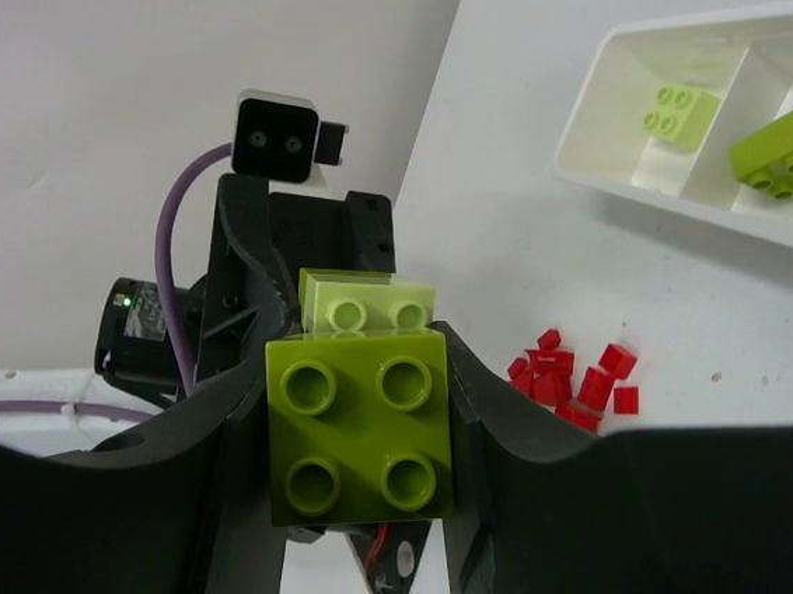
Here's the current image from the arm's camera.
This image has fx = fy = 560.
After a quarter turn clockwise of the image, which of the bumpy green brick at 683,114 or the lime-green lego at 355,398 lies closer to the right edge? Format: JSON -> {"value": "the bumpy green brick"}
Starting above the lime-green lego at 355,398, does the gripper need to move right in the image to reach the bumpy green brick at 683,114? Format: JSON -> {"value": "yes"}
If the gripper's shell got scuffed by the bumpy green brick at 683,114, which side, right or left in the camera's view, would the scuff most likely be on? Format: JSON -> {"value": "right"}
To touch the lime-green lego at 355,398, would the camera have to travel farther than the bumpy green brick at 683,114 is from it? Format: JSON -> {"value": "no"}
